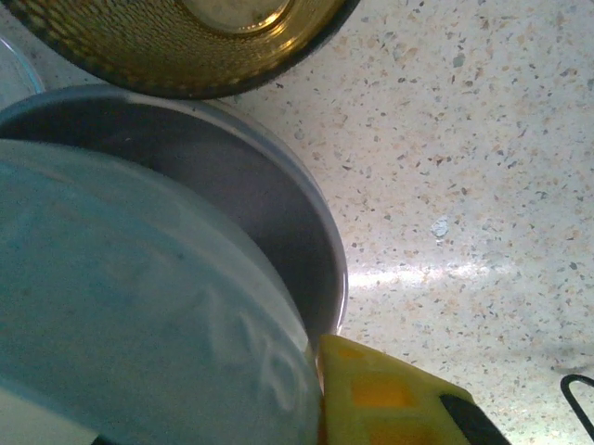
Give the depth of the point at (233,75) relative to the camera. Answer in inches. The point at (233,75) sits about 2.7 inches away.
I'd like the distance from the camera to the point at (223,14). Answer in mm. The camera is 129 millimetres from the point at (223,14).
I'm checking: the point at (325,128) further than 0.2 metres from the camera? no
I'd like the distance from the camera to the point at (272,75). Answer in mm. Looks like 65 millimetres.
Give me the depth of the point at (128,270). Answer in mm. Looks like 47 millimetres.
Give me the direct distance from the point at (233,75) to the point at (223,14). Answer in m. Estimated: 0.079 metres.
